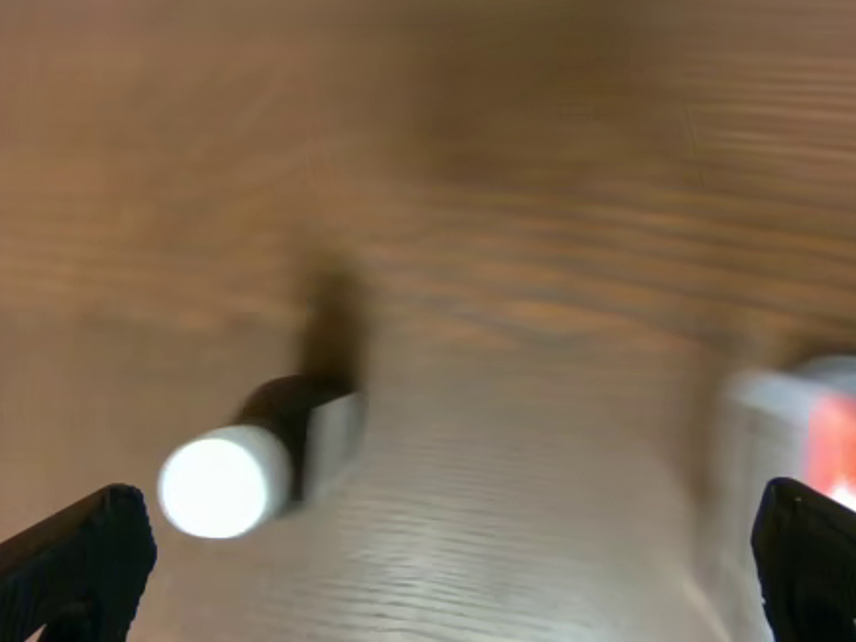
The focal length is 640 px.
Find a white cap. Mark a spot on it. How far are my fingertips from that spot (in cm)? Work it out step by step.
Where the fingertips would meet: at (428, 515), depth ~ 9.5 cm
White cap: at (224, 478), depth ~ 18.1 cm
Ahead = object depth - fingertip depth = 18.1 - 9.5 = 8.6 cm
Right of the fingertips ~ -5.9 cm
Down from the fingertips ~ 2.0 cm
Straight-line distance = sqrt(ahead**2 + right**2 + down**2) = sqrt(8.6**2 + (-5.9)**2 + 2.0**2) = 10.6 cm
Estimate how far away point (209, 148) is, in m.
0.301
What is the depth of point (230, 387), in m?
0.296
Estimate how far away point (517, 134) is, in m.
0.288
